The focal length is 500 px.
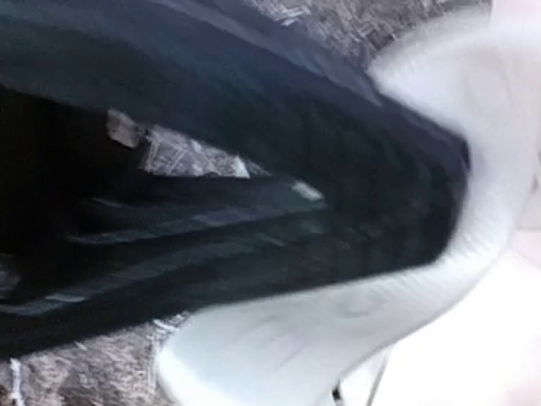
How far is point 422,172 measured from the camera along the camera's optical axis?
50 millimetres

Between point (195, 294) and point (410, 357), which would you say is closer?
point (195, 294)

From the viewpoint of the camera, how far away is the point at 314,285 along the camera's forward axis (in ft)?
0.198

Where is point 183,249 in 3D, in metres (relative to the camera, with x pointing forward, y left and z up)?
(0.063, 0.011, -0.006)

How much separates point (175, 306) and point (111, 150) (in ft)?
0.110

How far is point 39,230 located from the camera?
70 millimetres

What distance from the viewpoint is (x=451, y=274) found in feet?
0.227

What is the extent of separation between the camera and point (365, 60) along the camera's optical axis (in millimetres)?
288

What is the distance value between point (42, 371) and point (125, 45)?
393 mm

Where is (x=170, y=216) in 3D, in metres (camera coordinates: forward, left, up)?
(0.069, 0.014, -0.002)

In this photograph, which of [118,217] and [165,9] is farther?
[118,217]

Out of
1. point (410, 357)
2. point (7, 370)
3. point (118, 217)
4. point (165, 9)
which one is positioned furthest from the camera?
point (7, 370)

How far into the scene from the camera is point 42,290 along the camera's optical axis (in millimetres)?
67

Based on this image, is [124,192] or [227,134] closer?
[227,134]

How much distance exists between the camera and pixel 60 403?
330 mm

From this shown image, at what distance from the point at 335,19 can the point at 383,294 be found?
11.36 inches

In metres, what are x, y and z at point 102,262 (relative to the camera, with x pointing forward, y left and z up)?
(0.068, 0.024, -0.008)

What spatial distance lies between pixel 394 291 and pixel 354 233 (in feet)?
0.081

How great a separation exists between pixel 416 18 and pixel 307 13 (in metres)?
0.098

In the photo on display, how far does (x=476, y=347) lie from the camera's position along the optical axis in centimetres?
14.9

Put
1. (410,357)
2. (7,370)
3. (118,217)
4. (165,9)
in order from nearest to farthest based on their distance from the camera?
1. (165,9)
2. (118,217)
3. (410,357)
4. (7,370)

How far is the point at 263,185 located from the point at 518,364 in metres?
0.119

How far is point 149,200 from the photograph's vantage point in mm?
74
